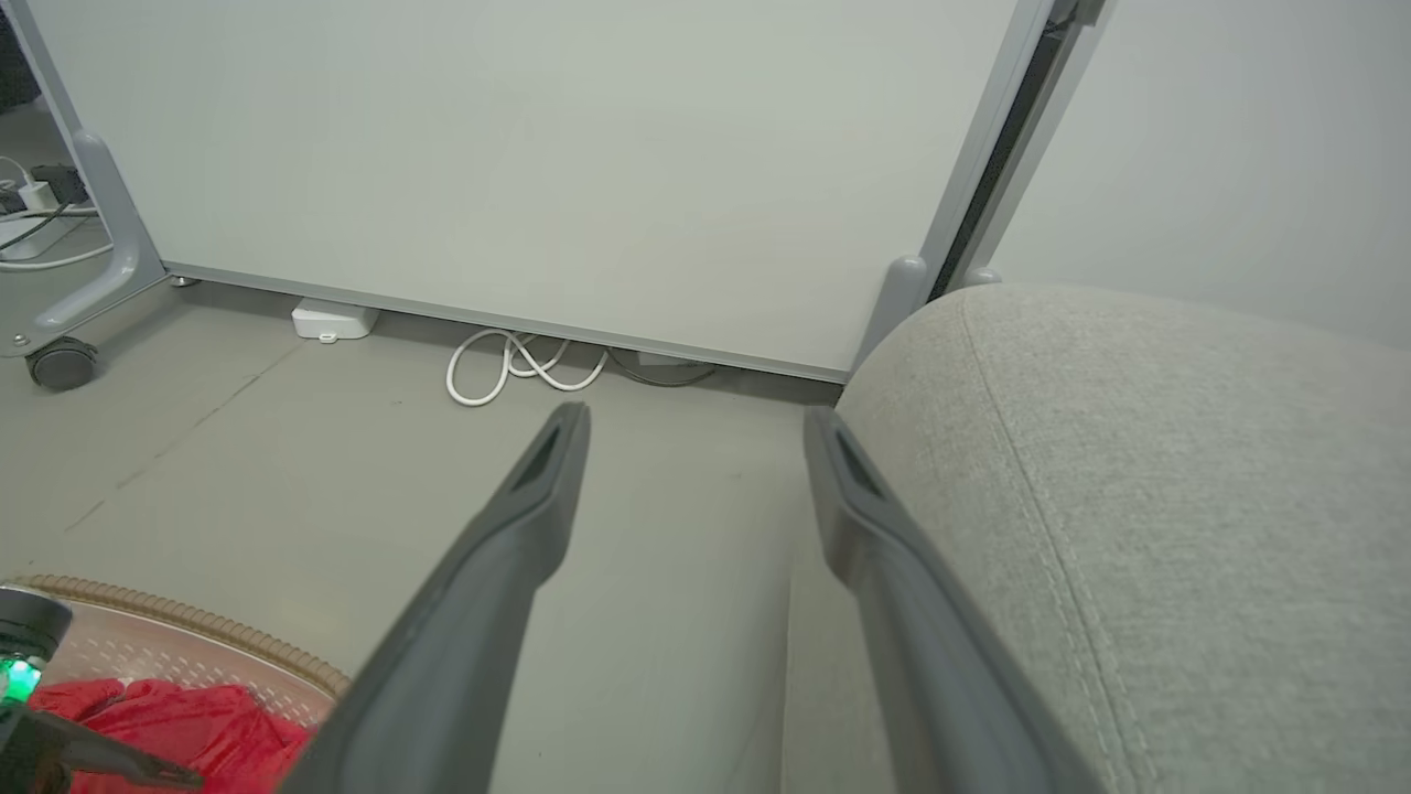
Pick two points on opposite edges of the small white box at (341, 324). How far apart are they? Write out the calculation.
True size ≈ 10.1 cm
Endpoints: (292, 316), (371, 329)
Apparent size = √((371 − 292)² + (329 − 316)²) = 80 px
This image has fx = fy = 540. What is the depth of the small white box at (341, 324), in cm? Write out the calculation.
Depth = focal length × true size / apparent size = 540 × 10.1 / 80 = 68.2 cm
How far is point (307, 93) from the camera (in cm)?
53.2
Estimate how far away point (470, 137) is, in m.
0.544
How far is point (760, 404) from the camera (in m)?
0.730
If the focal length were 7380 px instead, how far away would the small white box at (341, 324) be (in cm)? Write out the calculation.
Depth = focal length × true size / apparent size = 7380 × 10.1 / 80 = 931.7 cm
